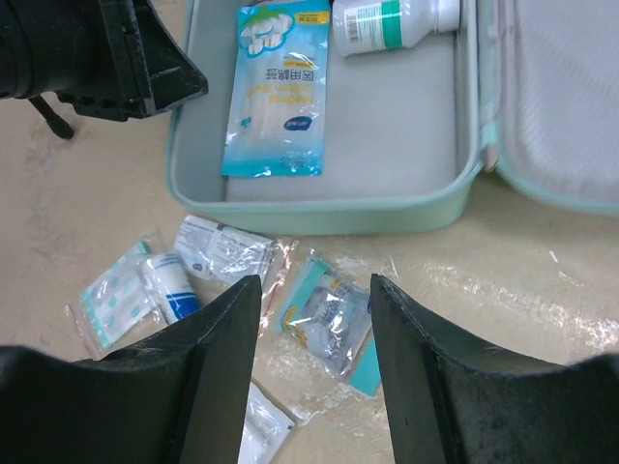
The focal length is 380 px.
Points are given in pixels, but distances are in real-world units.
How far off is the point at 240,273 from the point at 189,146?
0.367 feet

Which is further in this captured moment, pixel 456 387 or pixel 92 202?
pixel 92 202

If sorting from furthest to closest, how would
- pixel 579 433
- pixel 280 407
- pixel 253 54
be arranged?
pixel 253 54 → pixel 280 407 → pixel 579 433

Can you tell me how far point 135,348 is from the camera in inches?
3.05

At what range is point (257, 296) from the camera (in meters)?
0.143

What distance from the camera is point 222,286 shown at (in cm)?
33.9

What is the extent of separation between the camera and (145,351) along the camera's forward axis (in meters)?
0.075

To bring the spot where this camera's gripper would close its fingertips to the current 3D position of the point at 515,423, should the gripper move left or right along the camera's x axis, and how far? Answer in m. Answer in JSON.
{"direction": "right", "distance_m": 0.026}

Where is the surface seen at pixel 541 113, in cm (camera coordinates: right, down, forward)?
(12.4, -6.9, 20.8)

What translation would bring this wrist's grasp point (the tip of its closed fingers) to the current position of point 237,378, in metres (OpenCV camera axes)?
(-0.021, 0.022, -0.041)

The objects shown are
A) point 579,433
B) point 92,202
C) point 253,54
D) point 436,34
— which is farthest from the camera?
point 92,202

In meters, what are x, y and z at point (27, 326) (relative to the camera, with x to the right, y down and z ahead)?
(-0.309, 0.094, 0.401)

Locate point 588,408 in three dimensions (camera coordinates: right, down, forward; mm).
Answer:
(25, 16, 35)

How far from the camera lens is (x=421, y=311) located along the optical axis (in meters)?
0.103

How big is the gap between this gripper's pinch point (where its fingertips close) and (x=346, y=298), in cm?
14.9

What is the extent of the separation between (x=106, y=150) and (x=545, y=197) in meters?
0.426

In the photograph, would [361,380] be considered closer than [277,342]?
Yes

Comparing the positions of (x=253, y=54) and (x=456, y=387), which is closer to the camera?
(x=456, y=387)

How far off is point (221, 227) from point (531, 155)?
24.5 centimetres

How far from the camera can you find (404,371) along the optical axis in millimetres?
91

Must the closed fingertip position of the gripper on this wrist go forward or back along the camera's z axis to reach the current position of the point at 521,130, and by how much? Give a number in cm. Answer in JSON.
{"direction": "forward", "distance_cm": 5.6}

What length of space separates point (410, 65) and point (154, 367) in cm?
34.1

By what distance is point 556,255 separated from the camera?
0.884 ft

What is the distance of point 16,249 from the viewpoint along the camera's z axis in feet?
1.410

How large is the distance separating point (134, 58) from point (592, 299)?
0.332 meters

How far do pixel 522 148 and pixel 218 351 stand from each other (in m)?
0.191

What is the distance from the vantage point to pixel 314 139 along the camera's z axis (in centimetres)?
33.0
